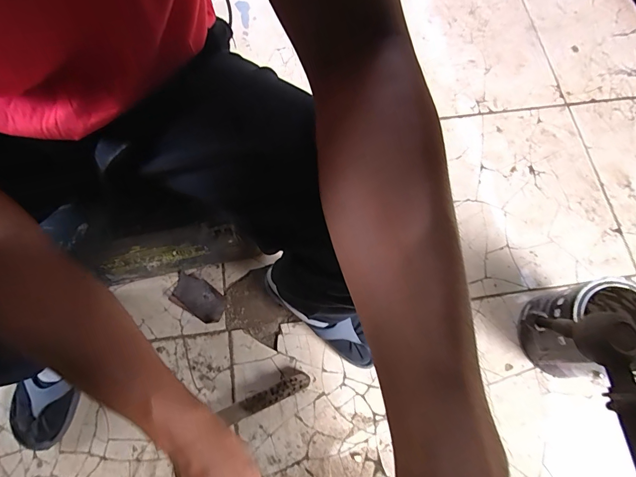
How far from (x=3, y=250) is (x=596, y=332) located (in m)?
0.45

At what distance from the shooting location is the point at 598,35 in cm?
83.3

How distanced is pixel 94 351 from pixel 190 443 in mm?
117

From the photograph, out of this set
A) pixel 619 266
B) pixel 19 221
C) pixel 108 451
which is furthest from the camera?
pixel 619 266

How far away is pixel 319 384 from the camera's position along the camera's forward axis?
63.1 cm

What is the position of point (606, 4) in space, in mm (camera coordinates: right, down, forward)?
(669, -543, 860)

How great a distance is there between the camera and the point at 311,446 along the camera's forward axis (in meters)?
0.60

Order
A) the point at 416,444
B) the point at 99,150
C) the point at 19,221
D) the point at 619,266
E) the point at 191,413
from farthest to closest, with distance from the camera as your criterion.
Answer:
the point at 619,266, the point at 99,150, the point at 191,413, the point at 19,221, the point at 416,444

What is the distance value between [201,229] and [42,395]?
0.36 metres

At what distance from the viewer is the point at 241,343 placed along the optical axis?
644 mm

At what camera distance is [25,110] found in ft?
1.02

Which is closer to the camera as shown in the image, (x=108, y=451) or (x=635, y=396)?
(x=635, y=396)

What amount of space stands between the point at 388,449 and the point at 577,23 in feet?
3.33

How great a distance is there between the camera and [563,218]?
28.58 inches

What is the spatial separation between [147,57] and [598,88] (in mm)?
930

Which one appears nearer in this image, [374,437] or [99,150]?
[99,150]

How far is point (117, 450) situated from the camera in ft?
1.90

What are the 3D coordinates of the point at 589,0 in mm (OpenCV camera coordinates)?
(636, -559, 869)

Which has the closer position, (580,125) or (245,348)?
(245,348)

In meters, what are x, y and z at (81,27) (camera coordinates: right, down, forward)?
(-0.162, -0.145, 0.247)

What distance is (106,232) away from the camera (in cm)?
46.6

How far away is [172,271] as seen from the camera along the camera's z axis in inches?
26.01

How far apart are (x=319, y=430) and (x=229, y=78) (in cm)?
54.6
